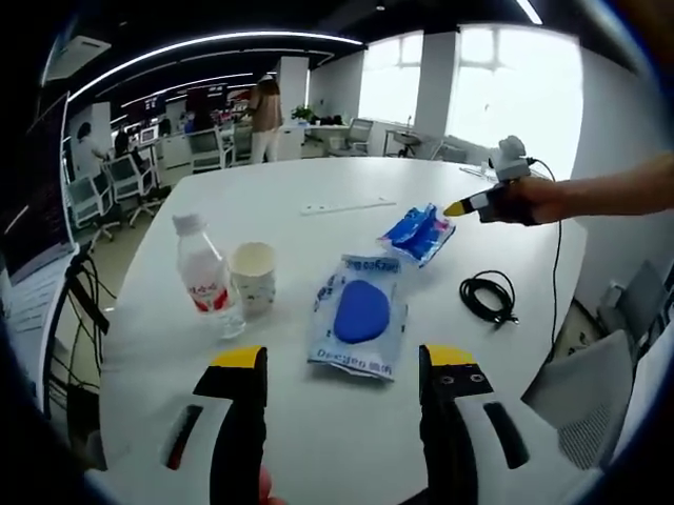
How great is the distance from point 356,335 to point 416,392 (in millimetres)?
105

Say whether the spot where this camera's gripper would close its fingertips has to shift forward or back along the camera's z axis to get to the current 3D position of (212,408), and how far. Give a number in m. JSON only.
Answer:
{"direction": "back", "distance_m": 0.073}

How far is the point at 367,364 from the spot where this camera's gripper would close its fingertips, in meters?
0.131

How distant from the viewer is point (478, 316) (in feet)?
1.002

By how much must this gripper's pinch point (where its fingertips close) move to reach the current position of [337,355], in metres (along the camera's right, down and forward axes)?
(-0.005, 0.066, 0.105)

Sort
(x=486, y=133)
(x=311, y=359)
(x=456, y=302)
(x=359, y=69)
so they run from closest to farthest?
(x=311, y=359), (x=456, y=302), (x=486, y=133), (x=359, y=69)

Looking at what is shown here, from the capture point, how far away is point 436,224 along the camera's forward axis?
0.359m

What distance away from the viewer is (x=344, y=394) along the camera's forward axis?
8.17 inches

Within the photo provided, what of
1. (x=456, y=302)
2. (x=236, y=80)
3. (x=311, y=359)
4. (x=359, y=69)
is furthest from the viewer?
(x=236, y=80)

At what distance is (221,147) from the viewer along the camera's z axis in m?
2.053

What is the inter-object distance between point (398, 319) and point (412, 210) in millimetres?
193

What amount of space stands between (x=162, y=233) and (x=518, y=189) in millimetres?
752

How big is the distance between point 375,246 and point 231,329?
31.1 cm

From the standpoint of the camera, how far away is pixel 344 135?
3175mm

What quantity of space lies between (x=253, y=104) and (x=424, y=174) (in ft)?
6.579

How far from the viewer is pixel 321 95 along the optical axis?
5.336 metres

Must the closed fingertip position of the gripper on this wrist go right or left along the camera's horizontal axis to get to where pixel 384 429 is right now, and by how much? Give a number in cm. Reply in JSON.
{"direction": "right", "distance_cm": 4.5}

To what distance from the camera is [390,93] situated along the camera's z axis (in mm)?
3210

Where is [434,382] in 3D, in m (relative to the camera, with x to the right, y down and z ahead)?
(0.036, 0.053, 0.073)

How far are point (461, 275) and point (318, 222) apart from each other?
1.096 feet

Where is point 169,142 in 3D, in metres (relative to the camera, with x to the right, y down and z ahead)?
(-3.986, -2.464, 3.432)

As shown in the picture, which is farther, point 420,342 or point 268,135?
point 268,135

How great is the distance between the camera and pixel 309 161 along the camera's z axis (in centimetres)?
100.6

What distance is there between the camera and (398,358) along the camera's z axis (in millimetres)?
249

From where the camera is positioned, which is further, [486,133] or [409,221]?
[486,133]

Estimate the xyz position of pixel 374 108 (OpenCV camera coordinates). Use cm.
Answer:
(59.4, -278.4, 370.6)

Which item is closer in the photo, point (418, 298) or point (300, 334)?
point (300, 334)
